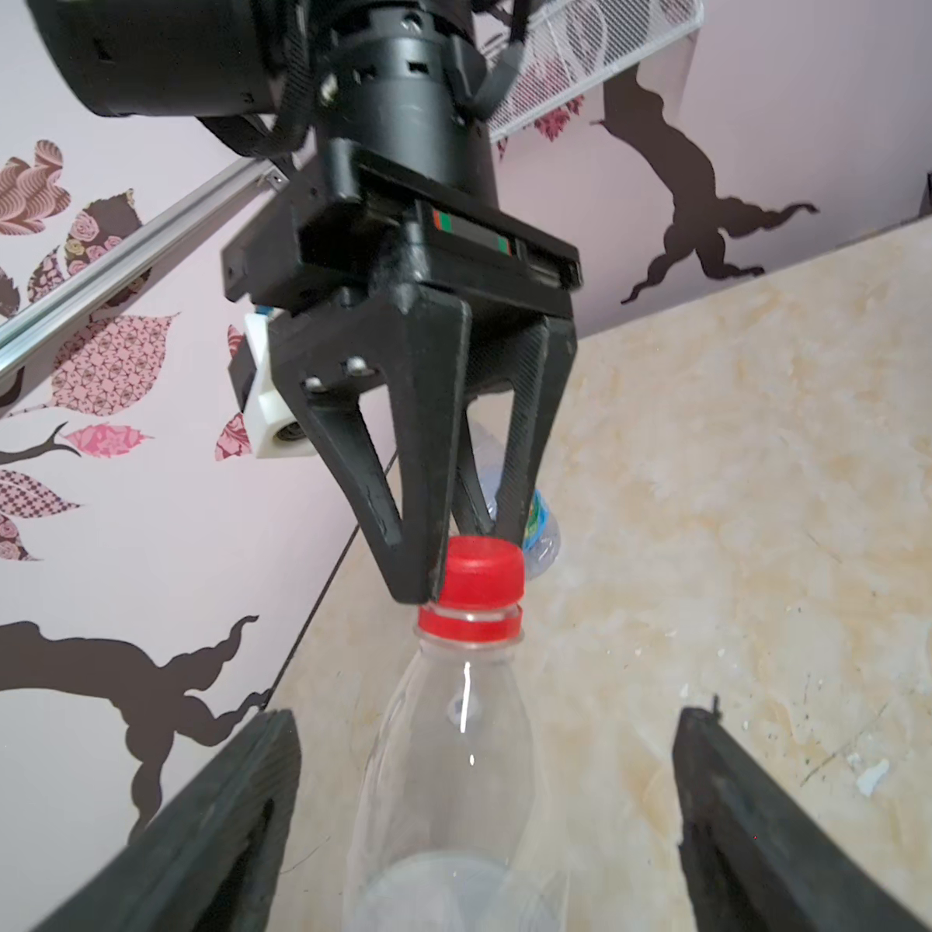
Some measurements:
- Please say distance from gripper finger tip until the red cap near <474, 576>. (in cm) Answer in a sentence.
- Measured from the fingertips, the red cap near <474, 576> is 4.7 centimetres away.
